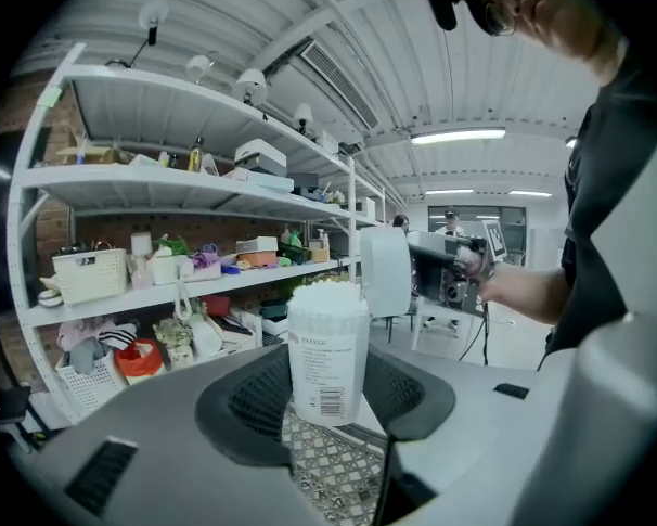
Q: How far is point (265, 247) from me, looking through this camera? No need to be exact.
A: 87 cm.
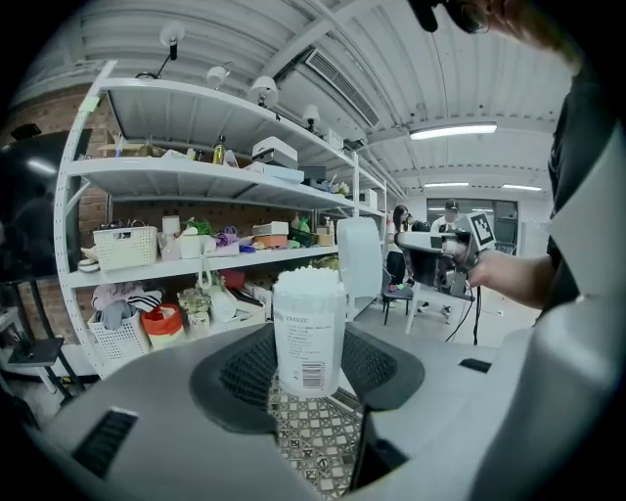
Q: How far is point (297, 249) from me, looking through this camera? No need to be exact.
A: 95 cm.
